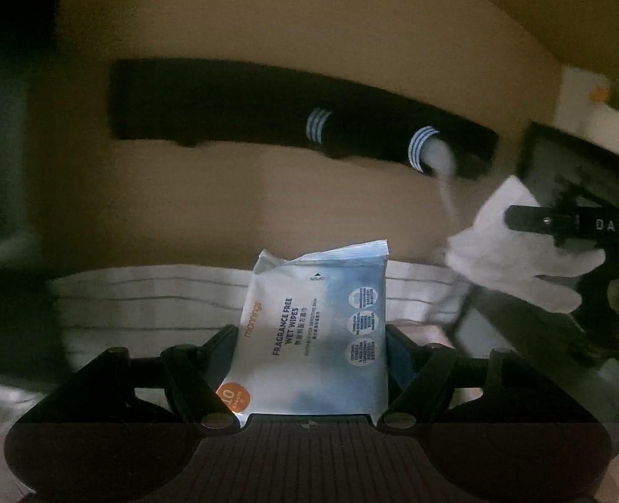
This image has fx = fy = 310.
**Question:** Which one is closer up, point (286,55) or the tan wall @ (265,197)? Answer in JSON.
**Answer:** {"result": "point (286,55)"}

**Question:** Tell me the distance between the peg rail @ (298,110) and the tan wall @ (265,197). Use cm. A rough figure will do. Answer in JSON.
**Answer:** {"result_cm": 10}

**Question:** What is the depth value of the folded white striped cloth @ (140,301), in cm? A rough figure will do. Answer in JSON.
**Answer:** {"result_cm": 33}

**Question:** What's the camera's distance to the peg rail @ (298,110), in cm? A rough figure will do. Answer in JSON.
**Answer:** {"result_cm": 30}

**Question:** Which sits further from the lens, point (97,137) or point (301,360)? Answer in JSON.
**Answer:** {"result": "point (97,137)"}

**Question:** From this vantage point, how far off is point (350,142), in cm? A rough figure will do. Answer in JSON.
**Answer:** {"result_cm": 33}

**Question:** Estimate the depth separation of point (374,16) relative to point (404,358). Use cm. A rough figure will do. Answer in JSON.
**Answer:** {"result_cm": 17}

